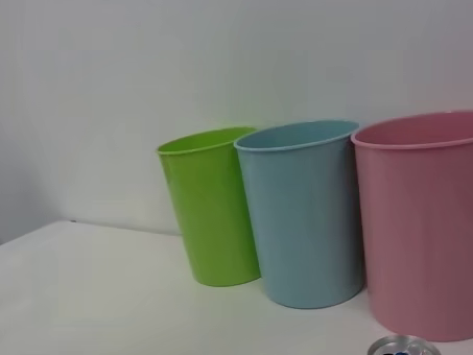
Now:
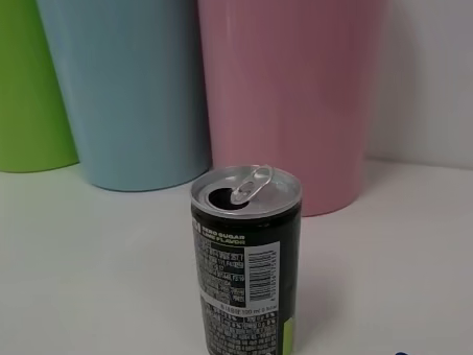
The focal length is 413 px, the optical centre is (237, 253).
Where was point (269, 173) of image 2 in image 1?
[420, 348]
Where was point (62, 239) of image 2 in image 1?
[256, 350]
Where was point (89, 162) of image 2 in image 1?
[271, 285]
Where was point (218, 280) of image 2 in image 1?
out of view
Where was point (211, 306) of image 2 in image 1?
out of view
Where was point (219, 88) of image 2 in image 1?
[375, 245]
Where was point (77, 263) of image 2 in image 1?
out of view
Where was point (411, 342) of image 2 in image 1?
out of view
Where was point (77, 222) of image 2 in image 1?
[265, 336]
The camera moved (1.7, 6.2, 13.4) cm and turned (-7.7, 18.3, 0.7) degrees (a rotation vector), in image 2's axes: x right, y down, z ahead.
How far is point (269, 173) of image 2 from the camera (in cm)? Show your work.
In image 1: (420, 348)
Lens distortion: small
Without the rotation = (420, 348) rotated by (7.7, -18.3, -0.7) degrees = (276, 284)
Shift in y = 284 − 173 = 111 px
Pixels from centre = 284 − 253 = 31 px
Depth = (focal length × move down − pixels from centre × move ahead) / shift = (413 × 6.2 − 31 × 13.4) / 111 = (2560.6 − 415.4) / 111 = 2145.2 / 111 = 19.3 cm
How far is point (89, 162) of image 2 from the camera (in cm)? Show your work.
In image 1: (271, 285)
Lens distortion: small
Without the rotation = (271, 285) rotated by (7.7, -18.3, -0.7) degrees = (137, 229)
Shift in y = 229 − 162 = 67 px
Pixels from centre = 229 − 253 = -24 px
Depth = (focal length × move down − pixels from centre × move ahead) / shift = (413 × 6.2 − (-24) × 13.4) / 67 = (2560.6 − (-321.6)) / 67 = 2882.2 / 67 = 43.0 cm
